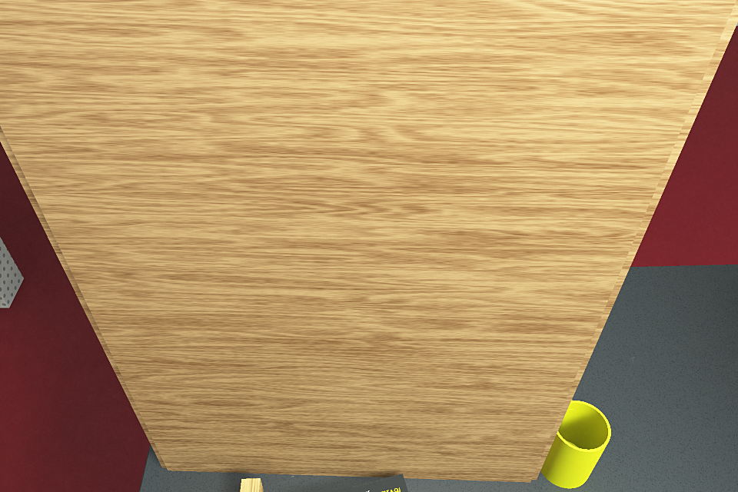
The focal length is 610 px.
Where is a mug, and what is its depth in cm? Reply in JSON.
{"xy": [581, 434], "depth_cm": 80.7}
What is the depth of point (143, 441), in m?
1.493
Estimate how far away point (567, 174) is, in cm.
44.7
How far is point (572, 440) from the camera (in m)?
0.827
